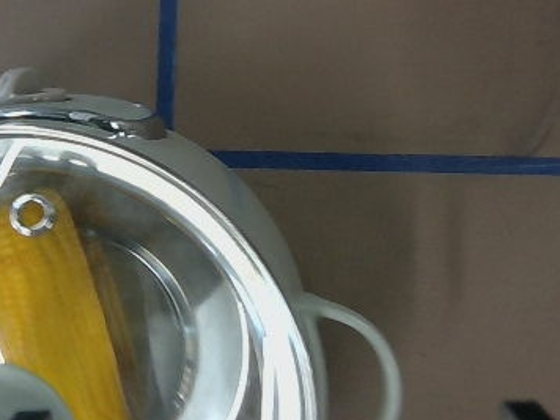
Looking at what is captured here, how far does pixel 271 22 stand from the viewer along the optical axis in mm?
400

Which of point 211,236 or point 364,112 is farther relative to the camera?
point 364,112

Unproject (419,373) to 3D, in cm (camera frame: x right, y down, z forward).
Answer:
(7.8, 9.2, 43.1)

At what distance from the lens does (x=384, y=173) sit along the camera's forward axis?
414mm

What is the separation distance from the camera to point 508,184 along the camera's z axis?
0.42m

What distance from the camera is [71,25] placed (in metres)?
0.40

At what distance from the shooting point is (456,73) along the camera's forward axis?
407mm

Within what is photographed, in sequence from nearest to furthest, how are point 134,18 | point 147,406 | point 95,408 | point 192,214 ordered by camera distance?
1. point 192,214
2. point 95,408
3. point 147,406
4. point 134,18

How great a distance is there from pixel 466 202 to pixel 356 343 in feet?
0.33

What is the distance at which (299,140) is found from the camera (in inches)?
16.12

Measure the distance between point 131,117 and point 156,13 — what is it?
0.12 metres

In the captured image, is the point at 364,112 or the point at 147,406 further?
the point at 364,112

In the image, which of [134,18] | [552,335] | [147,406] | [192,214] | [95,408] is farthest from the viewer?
[552,335]

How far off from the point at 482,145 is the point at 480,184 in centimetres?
2.2

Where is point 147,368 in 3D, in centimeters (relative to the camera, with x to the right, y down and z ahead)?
(-6.7, 7.9, 36.8)

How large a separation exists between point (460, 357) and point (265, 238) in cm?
17.4

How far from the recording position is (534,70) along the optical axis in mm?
409

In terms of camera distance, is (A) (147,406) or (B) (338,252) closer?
(A) (147,406)

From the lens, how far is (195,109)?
15.95 inches

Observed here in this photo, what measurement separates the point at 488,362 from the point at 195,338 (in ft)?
0.56

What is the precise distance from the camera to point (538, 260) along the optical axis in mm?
424

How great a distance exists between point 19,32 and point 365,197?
0.712 feet

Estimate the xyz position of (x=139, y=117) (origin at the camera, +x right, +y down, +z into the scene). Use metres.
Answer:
(-0.061, -0.040, 0.312)
